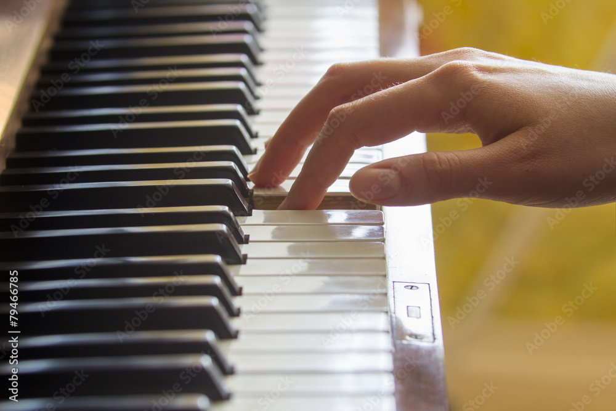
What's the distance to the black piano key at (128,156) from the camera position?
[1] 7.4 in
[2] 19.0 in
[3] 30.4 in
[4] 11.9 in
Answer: 4
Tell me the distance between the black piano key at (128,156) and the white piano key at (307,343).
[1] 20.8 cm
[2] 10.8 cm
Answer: 2
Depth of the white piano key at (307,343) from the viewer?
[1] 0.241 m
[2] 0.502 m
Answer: 1
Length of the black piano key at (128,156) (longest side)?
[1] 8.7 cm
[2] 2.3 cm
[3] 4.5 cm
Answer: 1
